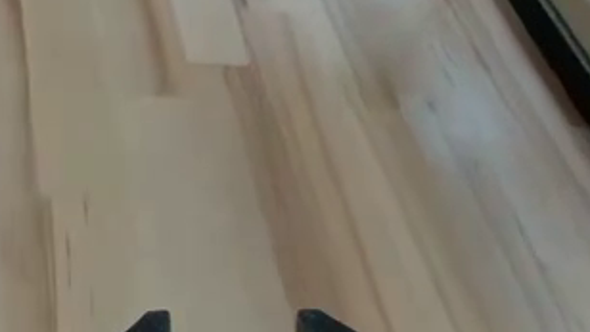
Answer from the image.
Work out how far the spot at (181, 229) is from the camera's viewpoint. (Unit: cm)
30.3 cm
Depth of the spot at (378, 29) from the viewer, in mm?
465 mm
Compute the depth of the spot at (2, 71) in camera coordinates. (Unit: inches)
12.4 in
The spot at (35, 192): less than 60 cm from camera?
Yes
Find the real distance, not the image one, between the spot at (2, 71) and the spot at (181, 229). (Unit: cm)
13.0 cm
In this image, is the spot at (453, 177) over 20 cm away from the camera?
Yes
